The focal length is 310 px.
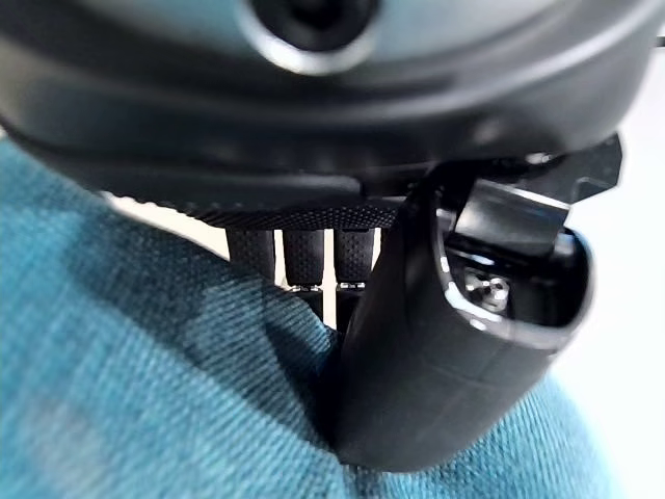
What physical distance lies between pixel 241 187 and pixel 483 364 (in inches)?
2.30

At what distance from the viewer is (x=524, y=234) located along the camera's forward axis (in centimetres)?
5.8

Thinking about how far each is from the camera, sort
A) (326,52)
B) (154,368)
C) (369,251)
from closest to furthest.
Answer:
(326,52) < (154,368) < (369,251)

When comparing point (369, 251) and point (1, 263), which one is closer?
point (1, 263)

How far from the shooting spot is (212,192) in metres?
0.068

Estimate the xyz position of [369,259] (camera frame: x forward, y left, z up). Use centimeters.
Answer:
(12.4, -0.9, 0.1)

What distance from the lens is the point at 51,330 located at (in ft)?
0.199

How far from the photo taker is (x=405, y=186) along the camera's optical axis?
0.213ft

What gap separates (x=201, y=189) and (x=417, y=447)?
7.2 centimetres

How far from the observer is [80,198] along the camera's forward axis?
88 millimetres

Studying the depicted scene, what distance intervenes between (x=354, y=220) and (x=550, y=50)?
5.0 centimetres

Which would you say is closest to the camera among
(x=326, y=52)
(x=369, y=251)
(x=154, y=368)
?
(x=326, y=52)

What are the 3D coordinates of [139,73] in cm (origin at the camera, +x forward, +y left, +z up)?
(4.8, 3.2, 2.9)

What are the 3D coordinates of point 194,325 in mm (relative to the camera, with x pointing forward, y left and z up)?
(76, 37, -16)

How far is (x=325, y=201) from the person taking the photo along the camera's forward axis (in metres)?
0.071

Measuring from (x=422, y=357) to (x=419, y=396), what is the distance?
0.035ft

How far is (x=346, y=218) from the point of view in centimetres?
8.1

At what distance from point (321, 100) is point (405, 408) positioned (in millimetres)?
61

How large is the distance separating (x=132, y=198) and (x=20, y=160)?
0.164 ft

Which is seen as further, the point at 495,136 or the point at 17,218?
the point at 17,218

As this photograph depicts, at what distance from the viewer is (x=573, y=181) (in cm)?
5.8

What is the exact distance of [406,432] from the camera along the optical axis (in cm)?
6.8

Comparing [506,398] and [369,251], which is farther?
[369,251]
